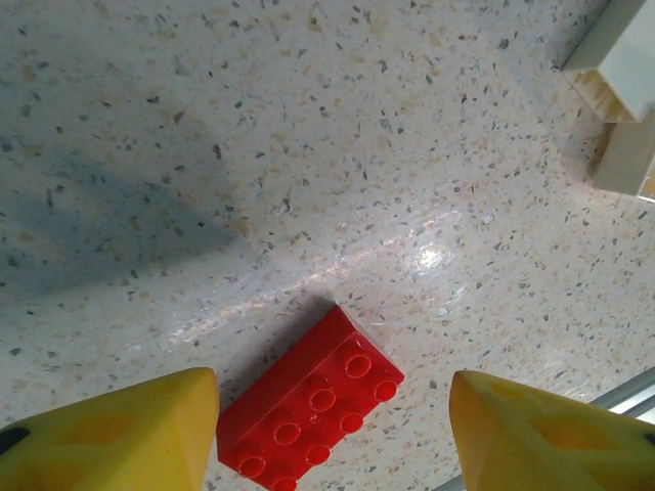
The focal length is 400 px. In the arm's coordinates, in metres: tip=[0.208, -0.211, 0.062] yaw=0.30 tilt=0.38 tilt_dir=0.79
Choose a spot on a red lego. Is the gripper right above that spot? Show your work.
Red lego: at (280, 430)
Spot straight below the gripper: (284, 300)
Offset right in the image ≈ -0.007 m
Offset up in the image ≈ -0.039 m
Image right, in the arm's axes = (cos(yaw), sin(yaw)) = (cos(0.30), sin(0.30)) = (0.955, 0.296)
Image up, in the arm's axes = (-sin(yaw), cos(yaw)) = (-0.296, 0.955)
Move = offset right × image right + offset up × image up = -0.007 × (0.955, 0.296) + (-0.039) × (-0.296, 0.955) = (0.005, -0.039) m
New position = tip + move = (0.208, -0.211) + (0.005, -0.039) = (0.213, -0.250) m
Distance to move = √(0.005² + (-0.039)²) = 0.039 m
Lined up (within 0.02 m)? 0.039 ≥ 0.02, so no
